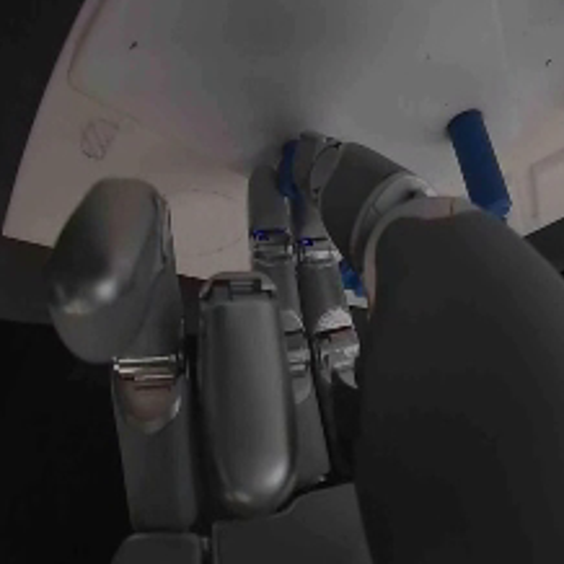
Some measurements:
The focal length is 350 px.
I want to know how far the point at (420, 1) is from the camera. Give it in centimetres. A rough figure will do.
approximately 8 centimetres
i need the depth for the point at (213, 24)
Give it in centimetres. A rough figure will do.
approximately 8 centimetres
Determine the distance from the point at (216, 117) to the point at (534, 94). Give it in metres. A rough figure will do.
approximately 0.14 metres
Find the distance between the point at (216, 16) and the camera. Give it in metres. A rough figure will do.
approximately 0.08 metres
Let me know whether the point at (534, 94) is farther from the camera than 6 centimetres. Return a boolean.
true
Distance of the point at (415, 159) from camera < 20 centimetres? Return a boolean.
true
